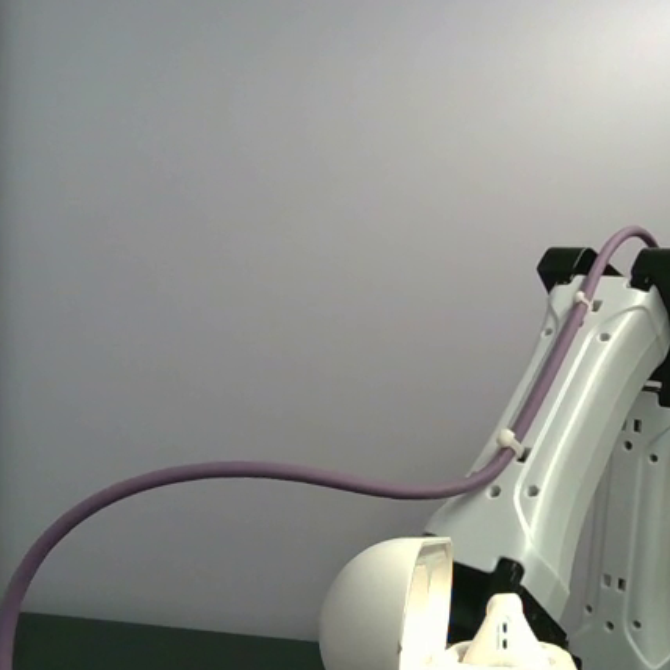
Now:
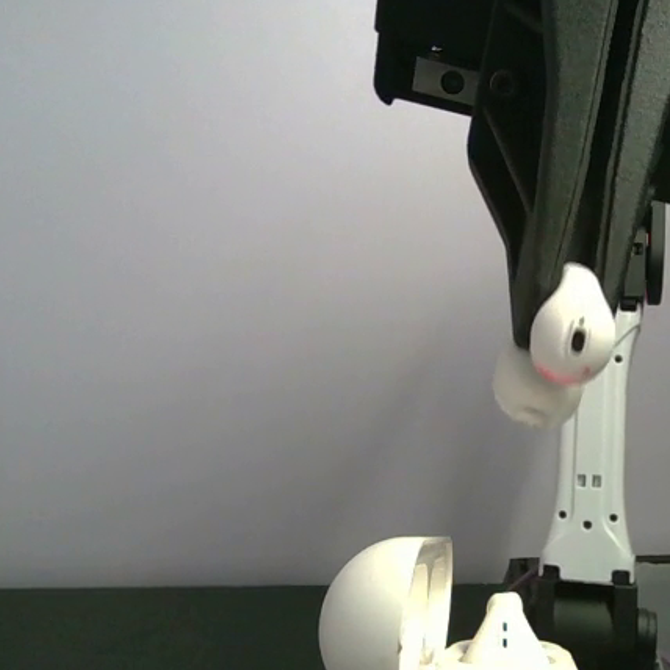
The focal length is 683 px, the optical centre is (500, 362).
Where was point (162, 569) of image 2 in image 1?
[215, 614]
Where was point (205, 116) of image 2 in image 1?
[306, 193]
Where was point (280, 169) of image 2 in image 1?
[368, 244]
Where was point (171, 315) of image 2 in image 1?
[254, 371]
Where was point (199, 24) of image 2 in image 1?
[310, 112]
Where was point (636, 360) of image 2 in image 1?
out of view
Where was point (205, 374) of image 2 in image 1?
[279, 429]
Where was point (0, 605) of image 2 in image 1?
[65, 632]
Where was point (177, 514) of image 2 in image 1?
[236, 561]
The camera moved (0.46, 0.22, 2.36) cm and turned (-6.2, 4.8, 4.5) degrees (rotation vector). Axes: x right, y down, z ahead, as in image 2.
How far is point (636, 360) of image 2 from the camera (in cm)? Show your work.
In image 1: out of view, so can't triangulate
Depth by eye ≈ 76.6 cm
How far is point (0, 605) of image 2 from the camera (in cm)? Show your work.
In image 1: (65, 632)
Lens distortion: too large to triangulate
Depth by eye ≈ 71.5 cm
